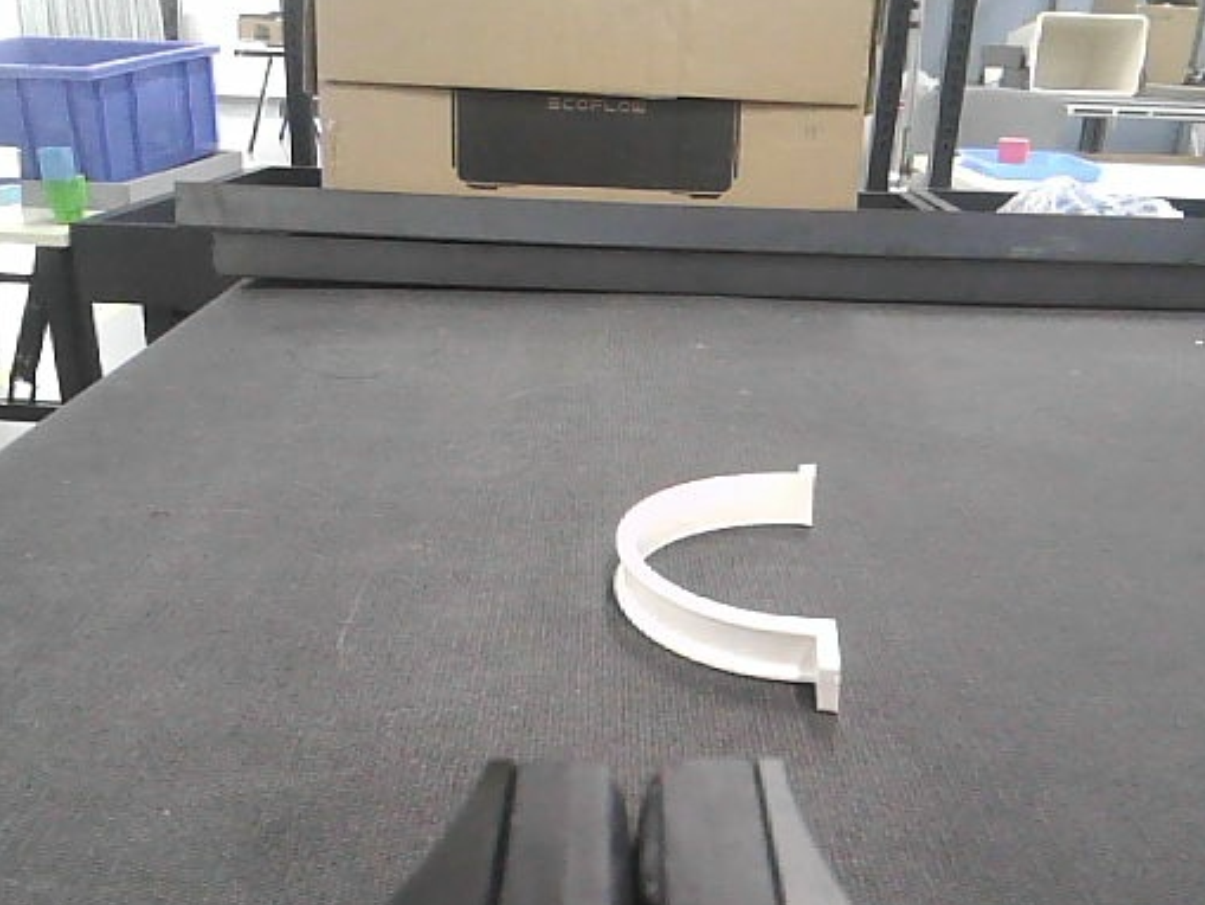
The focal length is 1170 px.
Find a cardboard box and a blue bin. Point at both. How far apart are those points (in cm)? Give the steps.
Cardboard box: pixel (595, 41), depth ≈ 99.4 cm
Blue bin: pixel (48, 103), depth ≈ 150.7 cm
Difference across the image ≈ 71.6 cm
Depth difference = 150.7 - 99.4 = 51.3 cm
Total distance = √(difference across the image² + depth difference²) = √(71.6² + 51.3²) = 88.1 cm
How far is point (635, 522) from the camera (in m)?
0.526
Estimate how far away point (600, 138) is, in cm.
102.1
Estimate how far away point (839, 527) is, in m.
0.592
